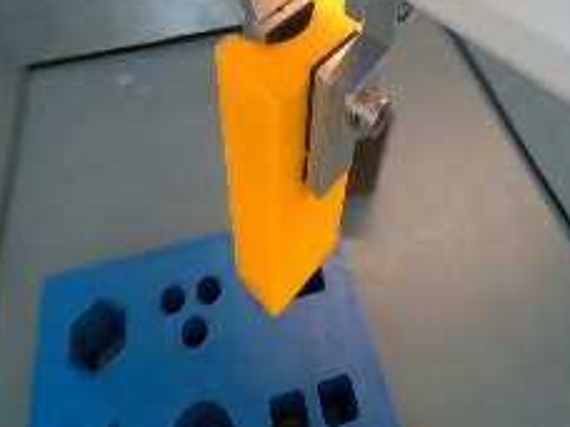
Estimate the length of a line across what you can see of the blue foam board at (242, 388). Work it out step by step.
True size ≈ 23.2 cm
Opposite edges: (33, 388), (386, 388)
Apparent size = 386 − 33 = 353 px
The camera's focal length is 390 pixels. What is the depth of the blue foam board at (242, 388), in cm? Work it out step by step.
Distance from the camera = focal length × true size / apparent size = 390 × 23.2 / 353 = 25.6 cm
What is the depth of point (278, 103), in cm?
11.2
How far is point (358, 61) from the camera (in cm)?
10.9
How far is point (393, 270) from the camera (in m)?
0.35
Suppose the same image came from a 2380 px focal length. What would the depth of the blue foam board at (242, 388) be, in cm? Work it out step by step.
Distance from the camera = focal length × true size / apparent size = 2380 × 23.2 / 353 = 156.4 cm
